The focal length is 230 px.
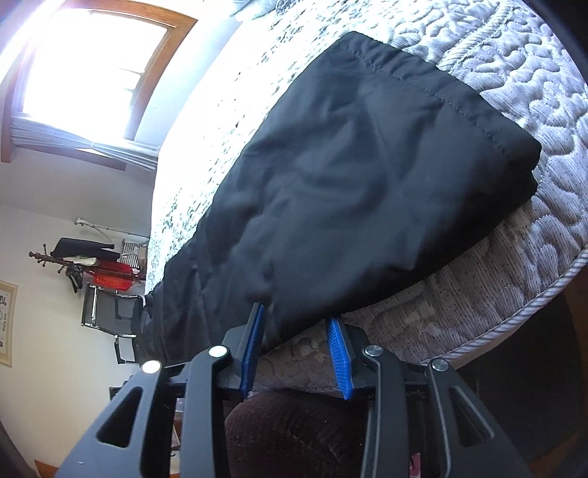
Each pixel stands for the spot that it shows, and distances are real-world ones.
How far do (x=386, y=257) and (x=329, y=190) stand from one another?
0.059 m

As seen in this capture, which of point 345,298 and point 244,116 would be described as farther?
point 244,116

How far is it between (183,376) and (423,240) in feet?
0.370

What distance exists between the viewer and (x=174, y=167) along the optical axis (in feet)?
2.851

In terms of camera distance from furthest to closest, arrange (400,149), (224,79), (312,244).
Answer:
(224,79) → (312,244) → (400,149)

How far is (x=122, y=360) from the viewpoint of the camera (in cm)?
138.8

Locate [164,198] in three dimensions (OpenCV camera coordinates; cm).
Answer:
(-58.3, -23.6, 88.8)

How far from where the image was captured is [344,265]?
11.8cm

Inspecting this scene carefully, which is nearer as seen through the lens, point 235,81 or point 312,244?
point 312,244

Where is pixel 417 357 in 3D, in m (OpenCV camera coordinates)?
(0.078, 0.068, 0.114)

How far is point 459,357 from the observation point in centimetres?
9.4

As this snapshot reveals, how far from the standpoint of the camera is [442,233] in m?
0.083

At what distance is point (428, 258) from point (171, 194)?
89.5 cm

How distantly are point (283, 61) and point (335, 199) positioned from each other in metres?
0.368

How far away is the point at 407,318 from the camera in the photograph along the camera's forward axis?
0.124 metres

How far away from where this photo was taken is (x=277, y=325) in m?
0.149

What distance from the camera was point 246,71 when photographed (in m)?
0.481

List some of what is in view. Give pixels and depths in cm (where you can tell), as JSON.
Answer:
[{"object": "bed", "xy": [515, 257]}, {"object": "coat rack", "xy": [85, 265]}, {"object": "black chair", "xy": [110, 309], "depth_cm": 151.5}, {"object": "pants", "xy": [367, 176], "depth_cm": 11.8}, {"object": "dark brown cushion", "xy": [294, 433]}]
